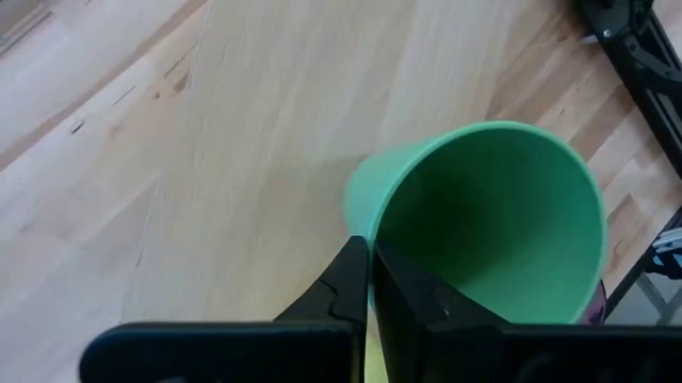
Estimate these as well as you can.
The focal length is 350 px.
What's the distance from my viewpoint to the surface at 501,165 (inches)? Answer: Approximately 5.5 inches.
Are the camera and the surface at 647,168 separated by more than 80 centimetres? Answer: No.
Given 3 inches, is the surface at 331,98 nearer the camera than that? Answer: No.
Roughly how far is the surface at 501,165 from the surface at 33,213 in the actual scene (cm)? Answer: Approximately 37.3 centimetres.
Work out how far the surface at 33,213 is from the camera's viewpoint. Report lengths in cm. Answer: Approximately 29.9 centimetres.
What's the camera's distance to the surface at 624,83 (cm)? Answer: Approximately 48.3 centimetres.
